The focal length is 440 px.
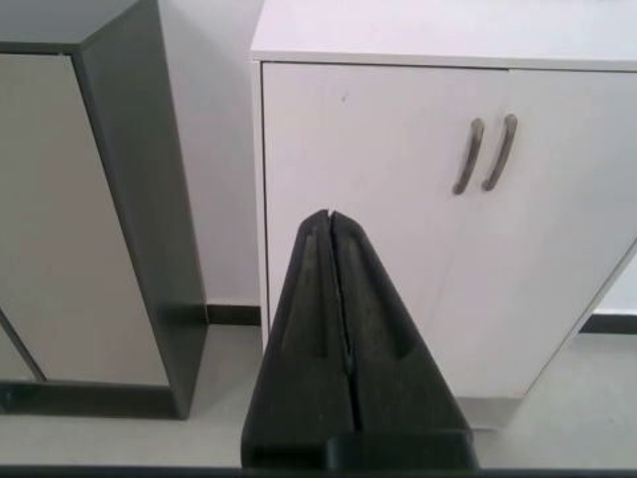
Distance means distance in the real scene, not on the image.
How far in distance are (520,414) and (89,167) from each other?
3.041 ft

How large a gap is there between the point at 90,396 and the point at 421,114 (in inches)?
30.09

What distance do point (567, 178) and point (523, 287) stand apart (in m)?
0.17

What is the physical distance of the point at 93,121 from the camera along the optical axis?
440mm

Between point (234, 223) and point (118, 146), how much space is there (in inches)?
15.02

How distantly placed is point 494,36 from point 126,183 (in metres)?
0.44

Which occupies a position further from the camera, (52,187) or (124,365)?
(124,365)

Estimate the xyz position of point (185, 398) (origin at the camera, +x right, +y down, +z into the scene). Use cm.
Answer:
(-25.8, 30.7, 83.3)

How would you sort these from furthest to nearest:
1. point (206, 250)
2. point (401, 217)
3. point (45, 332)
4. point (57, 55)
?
point (206, 250), point (45, 332), point (401, 217), point (57, 55)

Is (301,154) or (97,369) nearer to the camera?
(301,154)

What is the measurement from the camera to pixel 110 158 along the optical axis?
472mm

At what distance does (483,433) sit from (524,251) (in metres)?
0.51

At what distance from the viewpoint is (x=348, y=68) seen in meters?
0.41

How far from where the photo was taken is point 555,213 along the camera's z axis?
527mm

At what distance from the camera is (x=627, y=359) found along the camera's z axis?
3.432ft

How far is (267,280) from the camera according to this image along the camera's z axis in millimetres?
597

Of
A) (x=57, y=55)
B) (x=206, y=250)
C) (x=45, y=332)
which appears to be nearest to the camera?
(x=57, y=55)

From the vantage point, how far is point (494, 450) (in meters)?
0.89

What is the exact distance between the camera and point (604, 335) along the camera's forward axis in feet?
3.54

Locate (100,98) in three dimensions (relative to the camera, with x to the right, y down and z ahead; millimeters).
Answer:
(-223, -143, 439)

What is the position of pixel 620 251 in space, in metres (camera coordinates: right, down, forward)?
(0.367, 0.016, 0.562)

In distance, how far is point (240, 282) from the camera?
3.167ft

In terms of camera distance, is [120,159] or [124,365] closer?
[120,159]
